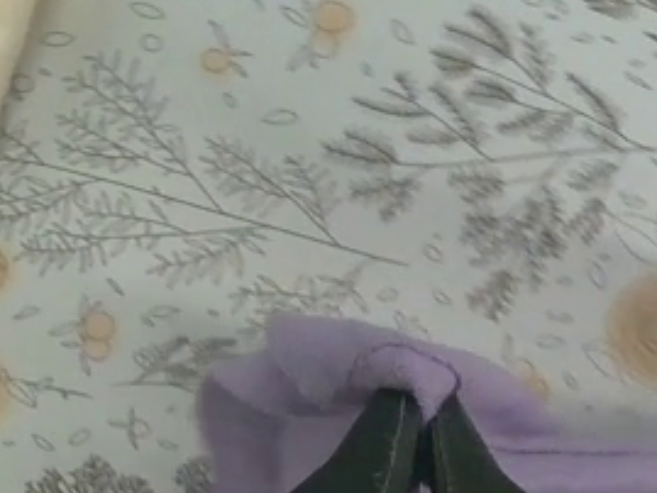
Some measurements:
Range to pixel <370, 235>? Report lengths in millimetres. Close to 325 mm.
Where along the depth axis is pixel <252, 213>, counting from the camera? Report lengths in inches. I'd say 12.9 in.
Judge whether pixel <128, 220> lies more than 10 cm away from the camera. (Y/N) Y
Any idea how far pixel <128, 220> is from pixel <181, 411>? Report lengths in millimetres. I get 66 mm.
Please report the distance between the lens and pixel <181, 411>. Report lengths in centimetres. Somewhere near 32.3 cm.
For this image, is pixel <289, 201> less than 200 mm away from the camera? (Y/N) N
